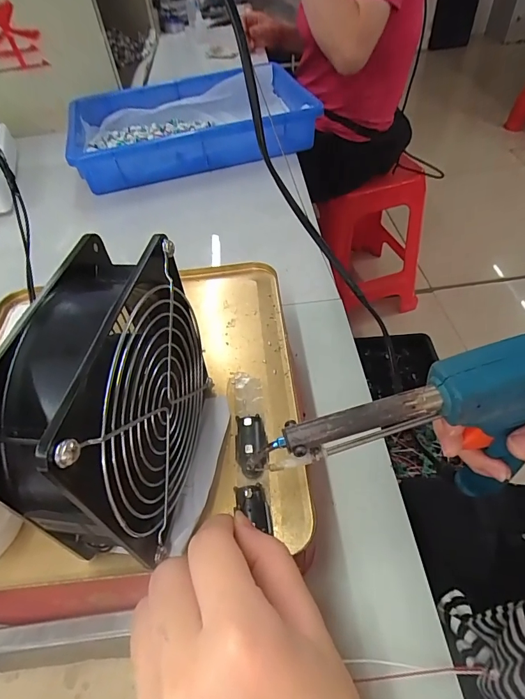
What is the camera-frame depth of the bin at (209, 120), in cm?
65.1
